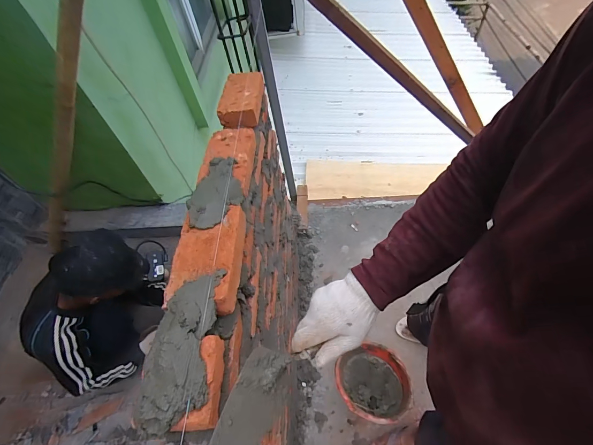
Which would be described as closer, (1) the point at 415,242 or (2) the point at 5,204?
(1) the point at 415,242

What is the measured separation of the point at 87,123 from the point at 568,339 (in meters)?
1.488

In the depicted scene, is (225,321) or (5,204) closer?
(225,321)

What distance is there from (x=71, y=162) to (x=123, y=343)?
76.3cm

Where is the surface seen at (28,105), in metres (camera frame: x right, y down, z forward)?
(-1.053, -0.462, 1.236)

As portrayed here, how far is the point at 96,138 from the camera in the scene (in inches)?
50.51

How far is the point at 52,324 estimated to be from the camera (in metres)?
0.909

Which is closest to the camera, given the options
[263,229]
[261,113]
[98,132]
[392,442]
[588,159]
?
[588,159]

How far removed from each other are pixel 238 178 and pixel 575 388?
1.876 feet

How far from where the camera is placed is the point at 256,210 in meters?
0.726

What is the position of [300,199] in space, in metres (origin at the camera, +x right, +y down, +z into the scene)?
(0.021, -0.119, 1.650)

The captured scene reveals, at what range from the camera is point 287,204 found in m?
1.219

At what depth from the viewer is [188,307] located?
0.469m

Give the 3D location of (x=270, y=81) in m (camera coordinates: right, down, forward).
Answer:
(-0.098, -0.524, 1.164)

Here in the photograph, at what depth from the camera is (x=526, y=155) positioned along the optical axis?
0.228m

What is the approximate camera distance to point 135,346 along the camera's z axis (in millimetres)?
1136

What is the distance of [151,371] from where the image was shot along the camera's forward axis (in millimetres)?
408

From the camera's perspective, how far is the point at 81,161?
1.314 meters

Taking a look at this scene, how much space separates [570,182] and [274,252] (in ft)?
2.759

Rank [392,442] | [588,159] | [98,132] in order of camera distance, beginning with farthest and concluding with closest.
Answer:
1. [98,132]
2. [392,442]
3. [588,159]

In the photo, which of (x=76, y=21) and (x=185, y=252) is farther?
(x=76, y=21)

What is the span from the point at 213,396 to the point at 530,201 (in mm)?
412

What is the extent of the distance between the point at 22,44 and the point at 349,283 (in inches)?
52.25
